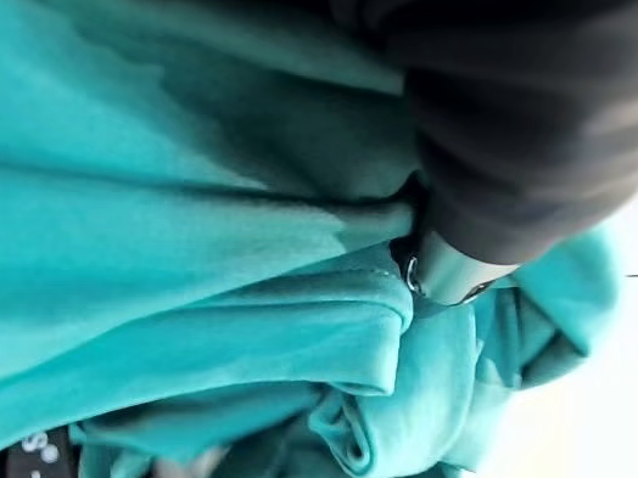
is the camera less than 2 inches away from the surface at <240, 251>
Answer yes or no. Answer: No.
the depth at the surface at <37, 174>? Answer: 3.3 inches.
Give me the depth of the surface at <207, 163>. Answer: 3.4 inches.
